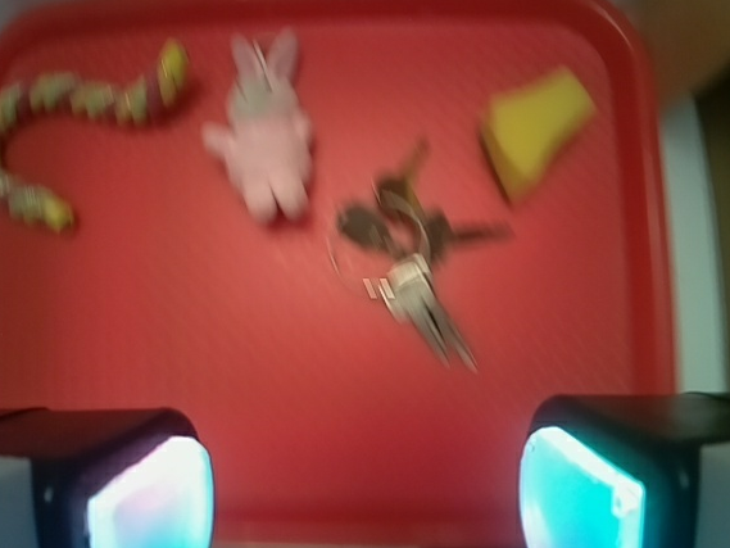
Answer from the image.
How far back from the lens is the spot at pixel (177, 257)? 23.2 cm
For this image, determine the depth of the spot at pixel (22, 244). 23.3 cm
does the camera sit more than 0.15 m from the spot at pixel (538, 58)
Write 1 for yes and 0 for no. 1
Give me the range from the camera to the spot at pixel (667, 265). 22.0 cm
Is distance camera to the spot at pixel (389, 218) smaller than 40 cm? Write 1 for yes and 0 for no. 1
